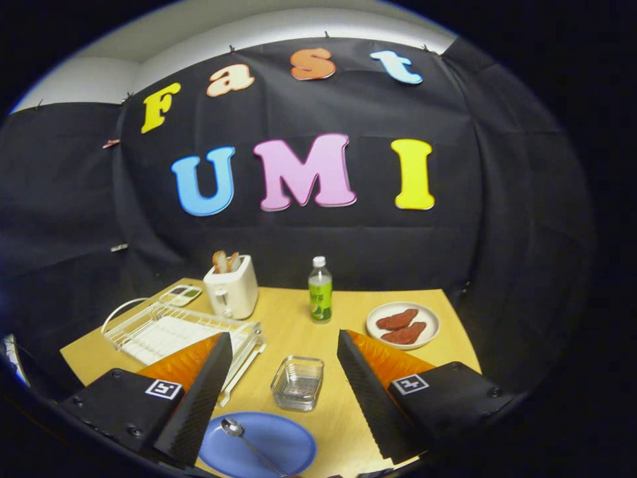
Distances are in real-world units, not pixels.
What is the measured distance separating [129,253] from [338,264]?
3.497 feet

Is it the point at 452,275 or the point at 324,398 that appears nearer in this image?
the point at 324,398

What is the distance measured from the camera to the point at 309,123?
680 mm

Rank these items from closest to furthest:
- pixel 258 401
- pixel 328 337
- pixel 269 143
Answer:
pixel 258 401 → pixel 328 337 → pixel 269 143

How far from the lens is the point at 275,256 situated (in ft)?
2.669

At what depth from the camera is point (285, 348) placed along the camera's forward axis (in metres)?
0.458

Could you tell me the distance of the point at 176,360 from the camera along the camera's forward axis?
0.261 ft

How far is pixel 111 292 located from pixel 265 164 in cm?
105.4

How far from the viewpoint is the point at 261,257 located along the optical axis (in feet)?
2.692

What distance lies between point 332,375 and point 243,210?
68.7 cm

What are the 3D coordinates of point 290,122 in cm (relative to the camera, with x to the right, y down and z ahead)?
(-8.5, -49.0, 68.4)

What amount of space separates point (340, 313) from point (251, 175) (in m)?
0.619

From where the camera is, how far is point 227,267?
59.6 centimetres

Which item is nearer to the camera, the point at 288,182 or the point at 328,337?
the point at 328,337

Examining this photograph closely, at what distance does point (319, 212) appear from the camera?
0.757 metres

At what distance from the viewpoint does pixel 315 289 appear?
52.5cm

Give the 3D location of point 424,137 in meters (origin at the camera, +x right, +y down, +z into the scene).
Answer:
(0.412, -0.431, 0.661)

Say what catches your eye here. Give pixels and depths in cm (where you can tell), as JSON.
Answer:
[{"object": "toaster", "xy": [232, 288], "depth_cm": 54.0}, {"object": "green bottle", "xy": [320, 291], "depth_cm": 52.2}, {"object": "dish rack", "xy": [174, 332], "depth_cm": 47.1}, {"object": "basket", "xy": [298, 384], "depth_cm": 32.7}, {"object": "white dish", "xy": [403, 325], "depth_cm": 48.7}, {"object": "blue plate", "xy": [280, 455]}]
